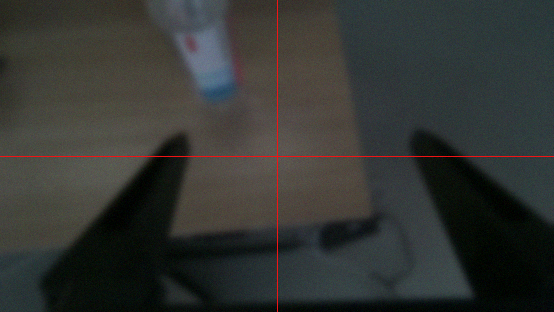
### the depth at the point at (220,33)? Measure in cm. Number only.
20.7

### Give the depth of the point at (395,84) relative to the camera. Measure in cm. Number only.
121.1

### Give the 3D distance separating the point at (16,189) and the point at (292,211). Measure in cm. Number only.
30.4

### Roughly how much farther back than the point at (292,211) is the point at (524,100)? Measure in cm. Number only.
91.7

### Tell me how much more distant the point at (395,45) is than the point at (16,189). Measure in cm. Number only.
94.7

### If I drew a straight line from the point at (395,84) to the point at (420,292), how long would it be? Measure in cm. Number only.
81.1

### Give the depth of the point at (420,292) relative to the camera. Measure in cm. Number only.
97.1

